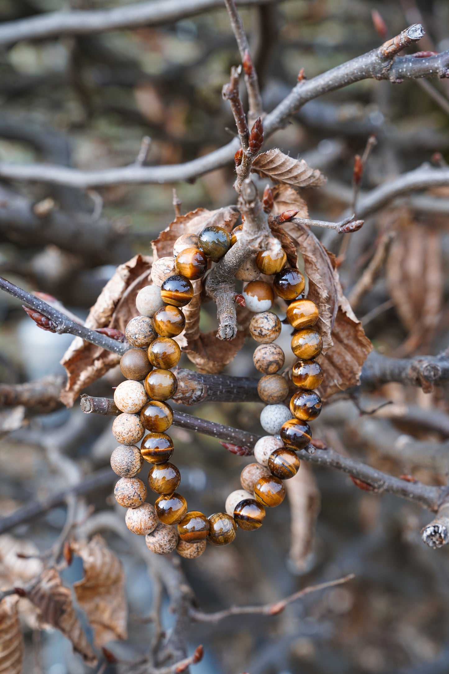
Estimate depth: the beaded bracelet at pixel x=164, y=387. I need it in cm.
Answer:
14.6 cm
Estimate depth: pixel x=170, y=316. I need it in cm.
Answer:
14.6 cm
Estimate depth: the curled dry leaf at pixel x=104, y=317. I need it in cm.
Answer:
17.0 cm
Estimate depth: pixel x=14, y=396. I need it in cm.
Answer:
20.8 cm
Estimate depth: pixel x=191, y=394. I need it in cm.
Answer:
15.7 cm
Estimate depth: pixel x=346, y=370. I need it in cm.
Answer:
16.7 cm
